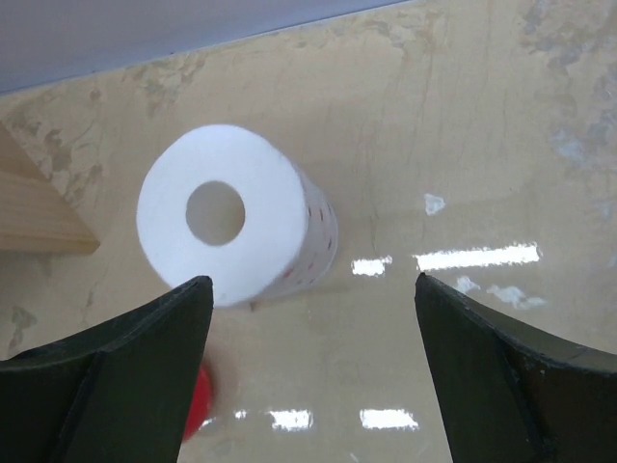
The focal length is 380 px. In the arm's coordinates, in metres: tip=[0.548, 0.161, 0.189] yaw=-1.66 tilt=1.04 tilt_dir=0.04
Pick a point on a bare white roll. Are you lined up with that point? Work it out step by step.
Bare white roll: at (283, 248)
Spot straight below the gripper: (361, 288)
Error right in the image ~ -0.030 m
Error up in the image ~ 0.020 m
Image right, in the arm's axes = (cos(yaw), sin(yaw)) = (cos(-1.66), sin(-1.66)) = (-0.089, -0.996)
Image up, in the arm's axes = (-sin(yaw), cos(yaw)) = (0.996, -0.089)
Move = error right * image right + error up * image up = -0.030 * (-0.089, -0.996) + 0.020 * (0.996, -0.089) = (0.023, 0.028) m
New position = tip + move = (0.548, 0.161) + (0.023, 0.028) = (0.571, 0.189) m
Distance to move = sqrt(0.023**2 + 0.028**2) = 0.036 m
Lined up (within 0.02 m)? 0.036 >= 0.02, so no
